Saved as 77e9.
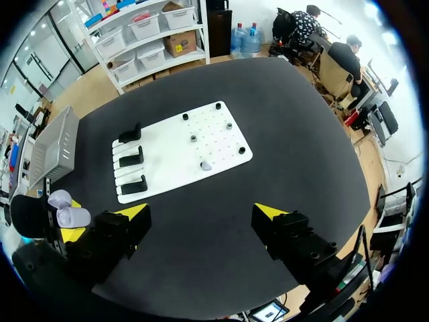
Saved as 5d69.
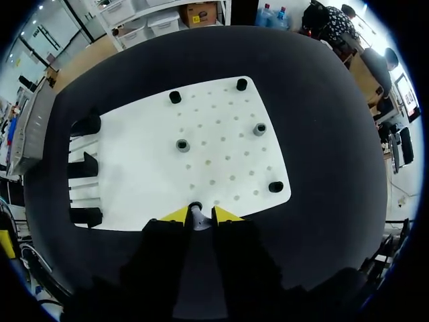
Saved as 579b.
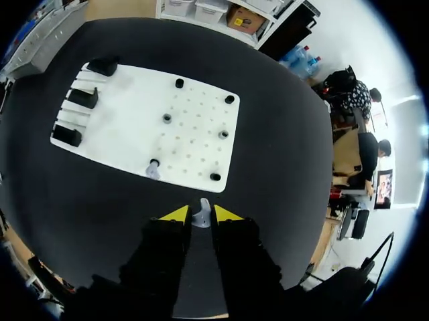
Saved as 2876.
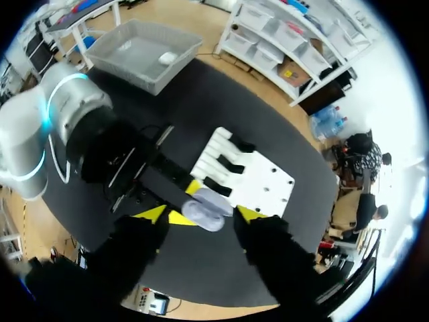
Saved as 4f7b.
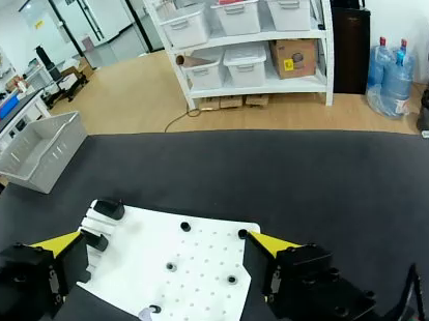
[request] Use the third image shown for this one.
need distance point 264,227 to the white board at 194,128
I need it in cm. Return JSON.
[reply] {"answer_cm": 20.6}
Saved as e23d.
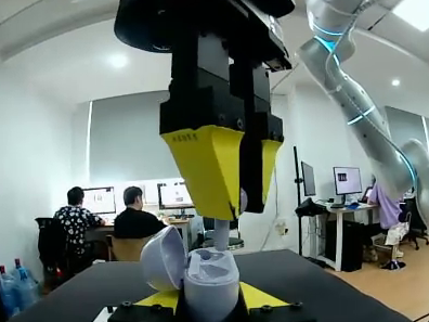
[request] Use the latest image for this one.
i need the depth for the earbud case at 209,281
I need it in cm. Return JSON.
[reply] {"answer_cm": 8.4}
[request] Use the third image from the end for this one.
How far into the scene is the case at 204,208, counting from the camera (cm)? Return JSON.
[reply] {"answer_cm": 15.0}
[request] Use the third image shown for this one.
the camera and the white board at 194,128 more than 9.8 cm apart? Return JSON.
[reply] {"answer": true}
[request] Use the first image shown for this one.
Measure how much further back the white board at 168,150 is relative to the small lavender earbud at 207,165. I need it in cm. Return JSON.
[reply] {"answer_cm": 4.8}
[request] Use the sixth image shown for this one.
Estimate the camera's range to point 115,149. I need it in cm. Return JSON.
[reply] {"answer_cm": 296.8}
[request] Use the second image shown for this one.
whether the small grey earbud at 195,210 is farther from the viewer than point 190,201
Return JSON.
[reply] {"answer": false}
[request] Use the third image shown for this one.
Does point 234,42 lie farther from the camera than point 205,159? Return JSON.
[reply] {"answer": true}
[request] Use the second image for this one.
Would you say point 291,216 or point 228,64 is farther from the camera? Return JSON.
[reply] {"answer": "point 228,64"}
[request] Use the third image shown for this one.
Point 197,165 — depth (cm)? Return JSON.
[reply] {"answer_cm": 18.8}
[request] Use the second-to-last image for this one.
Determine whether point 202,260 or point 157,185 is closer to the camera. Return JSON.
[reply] {"answer": "point 202,260"}
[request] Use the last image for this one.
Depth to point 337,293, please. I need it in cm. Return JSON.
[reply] {"answer_cm": 33.3}
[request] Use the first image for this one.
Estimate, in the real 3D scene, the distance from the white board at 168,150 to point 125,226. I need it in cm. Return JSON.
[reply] {"answer_cm": 23.0}
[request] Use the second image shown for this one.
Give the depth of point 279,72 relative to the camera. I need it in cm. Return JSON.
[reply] {"answer_cm": 16.7}
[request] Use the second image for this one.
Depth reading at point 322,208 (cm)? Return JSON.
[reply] {"answer_cm": 12.5}
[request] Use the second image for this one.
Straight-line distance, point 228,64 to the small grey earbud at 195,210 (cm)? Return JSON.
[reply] {"answer_cm": 19.2}
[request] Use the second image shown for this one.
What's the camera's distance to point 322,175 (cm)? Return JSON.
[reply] {"answer_cm": 13.4}
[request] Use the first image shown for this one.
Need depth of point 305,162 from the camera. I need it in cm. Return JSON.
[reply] {"answer_cm": 26.5}
